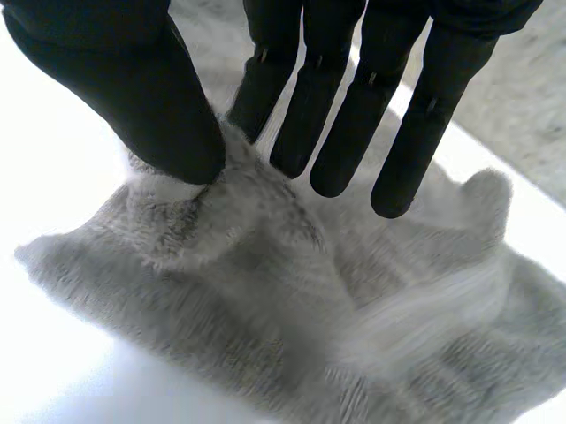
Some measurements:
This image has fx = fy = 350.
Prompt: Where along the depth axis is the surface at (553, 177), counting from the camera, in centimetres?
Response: 51.7

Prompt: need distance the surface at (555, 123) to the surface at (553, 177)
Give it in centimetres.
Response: 7.9

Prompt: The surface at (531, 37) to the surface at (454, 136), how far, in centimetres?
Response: 16.9

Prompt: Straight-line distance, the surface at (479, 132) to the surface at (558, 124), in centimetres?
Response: 10.3

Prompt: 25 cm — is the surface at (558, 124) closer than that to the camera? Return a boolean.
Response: False

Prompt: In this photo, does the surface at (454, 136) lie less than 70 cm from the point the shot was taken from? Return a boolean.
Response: True

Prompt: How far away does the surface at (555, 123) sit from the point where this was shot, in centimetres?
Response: 50.1

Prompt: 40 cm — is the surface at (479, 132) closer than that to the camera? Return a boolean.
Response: False

